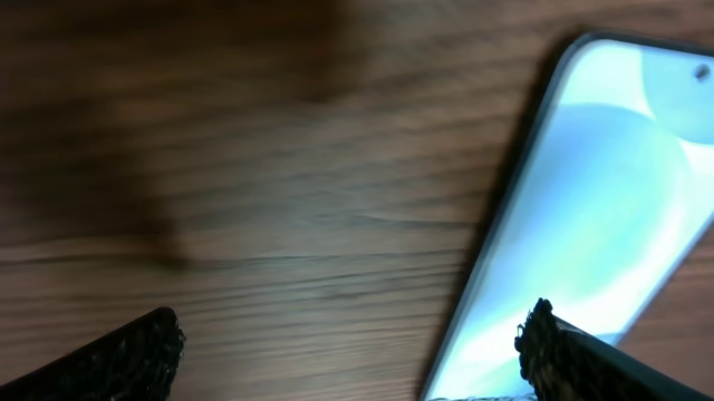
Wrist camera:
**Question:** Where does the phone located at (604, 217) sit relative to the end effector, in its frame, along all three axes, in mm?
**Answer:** Relative to the jaws and in their own frame, the phone located at (604, 217) is 75 millimetres right, 20 millimetres up and 25 millimetres forward.

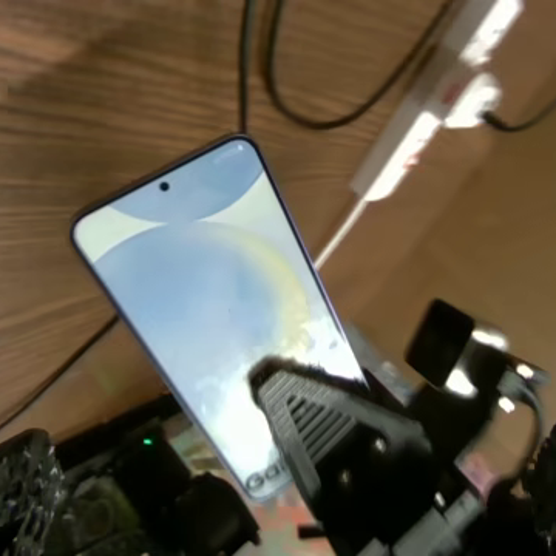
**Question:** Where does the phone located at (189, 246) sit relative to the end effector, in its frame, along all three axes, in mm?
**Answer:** Relative to the jaws and in their own frame, the phone located at (189, 246) is 42 millimetres left, 2 millimetres up and 98 millimetres forward.

